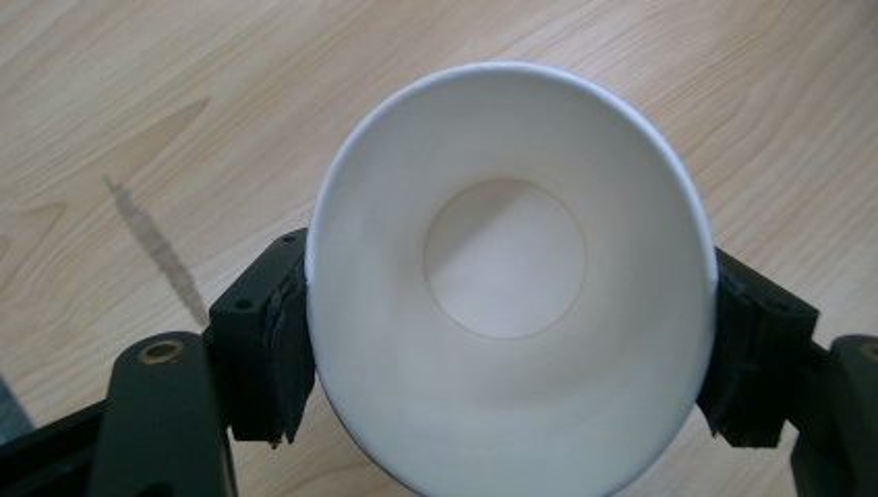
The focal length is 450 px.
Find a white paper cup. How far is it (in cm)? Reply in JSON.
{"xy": [510, 264], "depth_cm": 13.0}
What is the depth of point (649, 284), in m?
0.092
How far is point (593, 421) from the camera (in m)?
0.088
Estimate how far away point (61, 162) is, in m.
0.186
